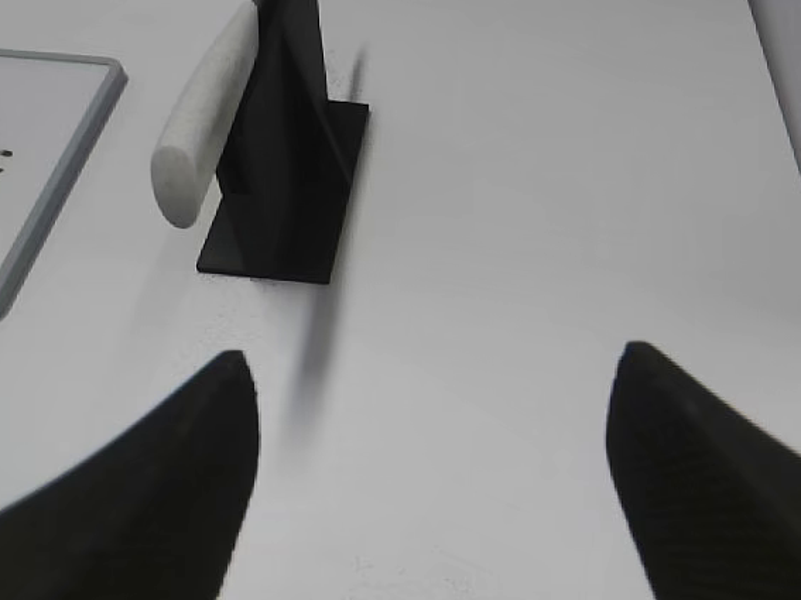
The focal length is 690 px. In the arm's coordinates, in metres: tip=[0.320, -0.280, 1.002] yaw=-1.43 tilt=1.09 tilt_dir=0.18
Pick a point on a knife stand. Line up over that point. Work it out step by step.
Knife stand: pixel (287, 158)
Where the gripper would land: below the image
Offset right in the image ≈ -0.090 m
Offset up in the image ≈ 0.233 m
Image right, in the arm's axes = (cos(yaw), sin(yaw)) = (cos(-1.43), sin(-1.43)) = (0.140, -0.990)
Image up, in the arm's axes = (-sin(yaw), cos(yaw)) = (0.990, 0.140)
Move = offset right × image right + offset up × image up = -0.090 × (0.140, -0.990) + 0.233 × (0.990, 0.140) = (0.218, 0.122) m
Goal = tip + move = (0.320, -0.280) + (0.218, 0.122) = (0.538, -0.158) m
Length of the move = √(0.218² + 0.122²) = 0.250 m
Lined up before moving (within 0.02 m)? 0.250 ≥ 0.02, so no
